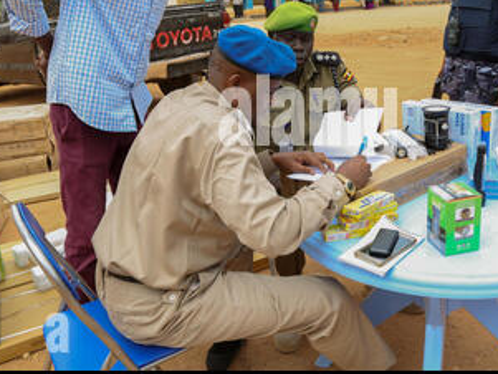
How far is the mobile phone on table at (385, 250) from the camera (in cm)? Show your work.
Opposite edges: (352, 256), (418, 239)
Physical size ≈ 20.5 cm
Size in pixels = √((418 − 352)² + (256 − 239)²) = 68 px
Focal length ≈ 530 px
Distance from the camera = focal length × physical size ÷ size in pixels = 530 × 20.5 ÷ 68 = 159.8 cm
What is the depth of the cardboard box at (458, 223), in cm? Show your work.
Opposite edges: (453, 181), (453, 256)
Physical size ≈ 22.6 cm
Size in pixels = 256 − 181 = 75 px
Distance from the camera = focal length × physical size ÷ size in pixels = 530 × 22.6 ÷ 75 = 159.7 cm
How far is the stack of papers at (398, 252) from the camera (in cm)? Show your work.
Opposite edges: (339, 258), (423, 237)
Physical size ≈ 26.3 cm
Size in pixels = √((423 − 339)² + (258 − 237)²) = 87 px
Distance from the camera = focal length × physical size ÷ size in pixels = 530 × 26.3 ÷ 87 = 160.2 cm
